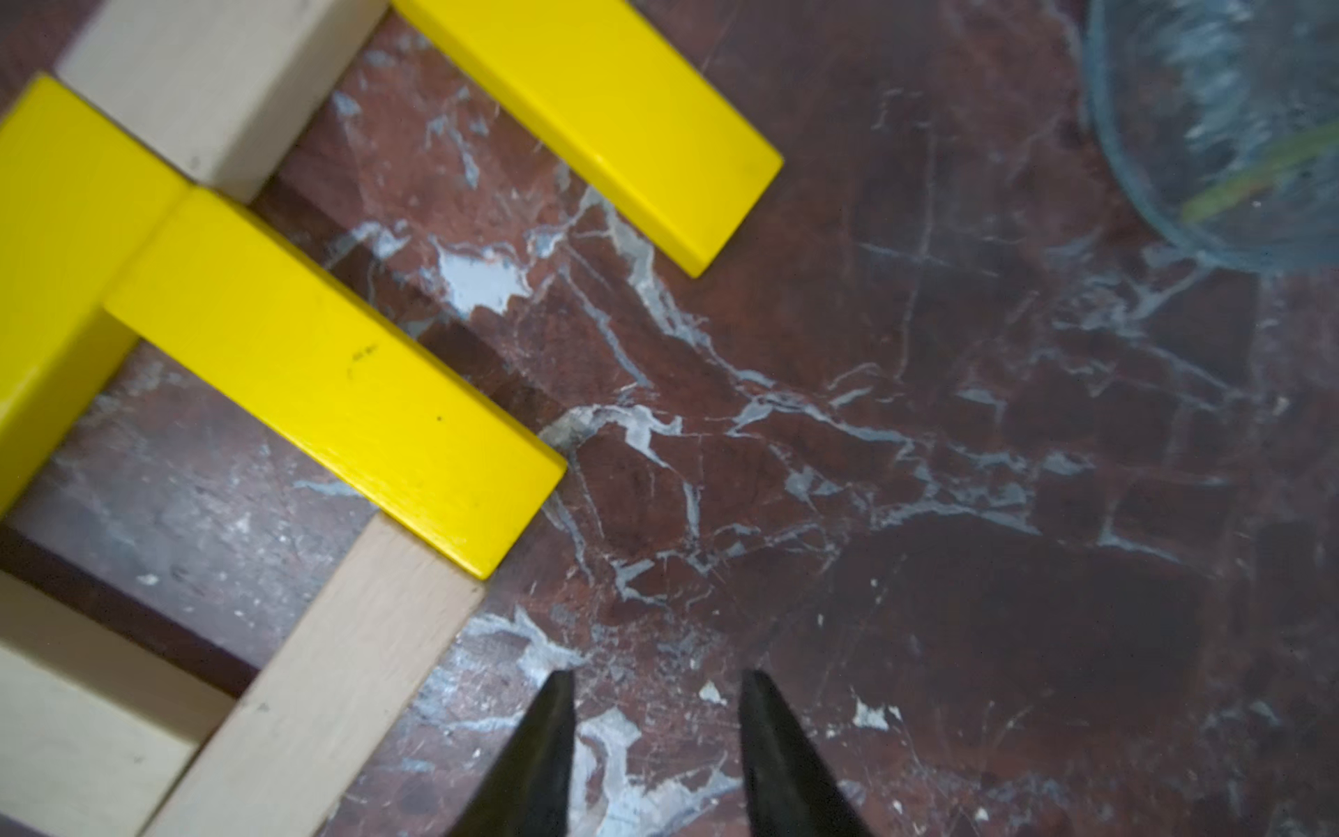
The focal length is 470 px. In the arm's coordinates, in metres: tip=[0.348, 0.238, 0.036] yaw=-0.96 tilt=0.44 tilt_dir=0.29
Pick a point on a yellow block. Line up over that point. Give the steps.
Yellow block: pixel (574, 62)
Where the gripper would land: (640, 616)
Gap right in the image ~ -0.017 m
Gap up in the image ~ 0.122 m
Image right, in the arm's axes = (cos(yaw), sin(yaw)) = (cos(-0.96), sin(-0.96)) = (0.574, -0.819)
Image up, in the arm's axes = (-sin(yaw), cos(yaw)) = (0.819, 0.574)
Move = gap right * image right + gap up * image up = -0.017 * (0.574, -0.819) + 0.122 * (0.819, 0.574) = (0.090, 0.084) m
New position = tip + move = (0.348, 0.238) + (0.090, 0.084) = (0.438, 0.322) m
Length of the move = sqrt(0.090**2 + 0.084**2) = 0.123 m
Lined up to begin with (within 0.02 m)? 0.123 >= 0.02, so no
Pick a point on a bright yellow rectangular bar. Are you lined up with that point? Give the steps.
Bright yellow rectangular bar: pixel (100, 207)
Where the gripper would land: (640, 616)
Gap right in the image ~ -0.107 m
Gap up in the image ~ 0.088 m
Image right, in the arm's axes = (cos(yaw), sin(yaw)) = (cos(-0.96), sin(-0.96)) = (0.574, -0.819)
Image up, in the arm's axes = (-sin(yaw), cos(yaw)) = (0.819, 0.574)
Move = gap right * image right + gap up * image up = -0.107 * (0.574, -0.819) + 0.088 * (0.819, 0.574) = (0.011, 0.138) m
New position = tip + move = (0.348, 0.238) + (0.011, 0.138) = (0.359, 0.376) m
Length of the move = sqrt(0.011**2 + 0.138**2) = 0.138 m
Lined up (within 0.02 m)? 0.138 >= 0.02, so no
